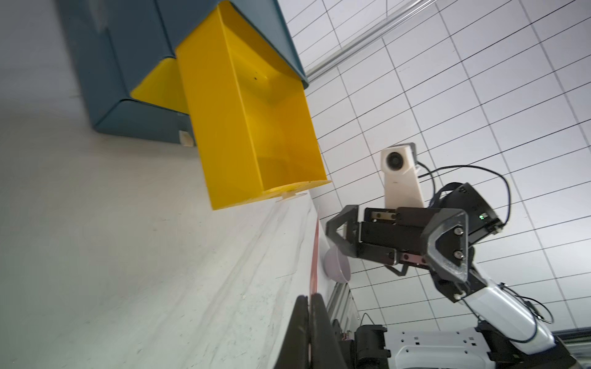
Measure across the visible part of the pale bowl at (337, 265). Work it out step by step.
Physical size ≈ 12.4 cm
Edge pixels: (324, 254), (350, 279)
Apparent size = √((350 - 324)² + (279 - 254)²) = 36 px
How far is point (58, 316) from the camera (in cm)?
17.6
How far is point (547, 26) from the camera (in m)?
0.542
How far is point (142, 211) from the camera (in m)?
0.262
